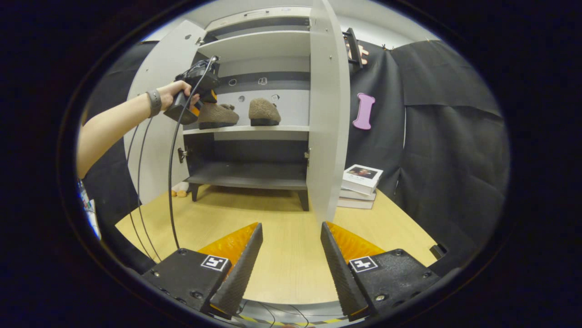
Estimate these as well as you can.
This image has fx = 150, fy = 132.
How far off is the surface at <388, 214> from the wooden table at pixel <282, 255>? Tell me briefly.
Answer: Best guess: 18.1 inches.
How much distance separates the camera from the wooden table at pixel <282, 255>? Tell me briefly.
Answer: 12.2 inches or so.
distance camera the surface at <403, 228>
Tell me briefly.
Answer: The surface at <403, 228> sits about 14.8 inches away.
How far does the surface at <268, 189> sit from the surface at <403, 228>? Tell me briefly.
Answer: ~24.2 inches
